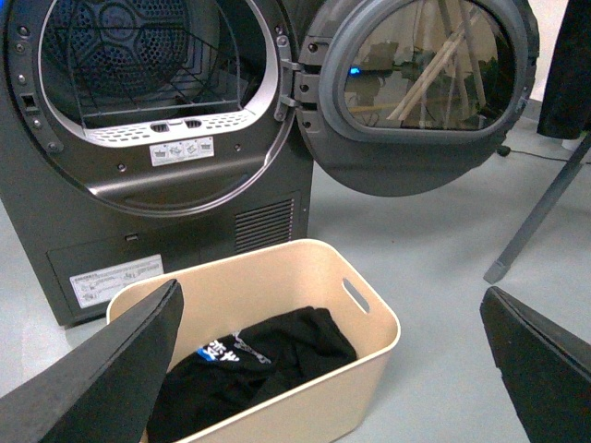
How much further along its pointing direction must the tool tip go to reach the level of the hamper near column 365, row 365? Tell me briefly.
Still 21.8cm.
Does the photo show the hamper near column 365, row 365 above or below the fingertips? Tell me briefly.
In the photo, the hamper near column 365, row 365 is below the fingertips.
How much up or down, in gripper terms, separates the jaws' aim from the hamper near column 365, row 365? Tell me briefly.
Offset is 29.5cm down.
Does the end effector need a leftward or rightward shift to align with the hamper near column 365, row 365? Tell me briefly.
Should be right.
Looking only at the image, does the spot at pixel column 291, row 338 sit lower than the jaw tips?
Yes.
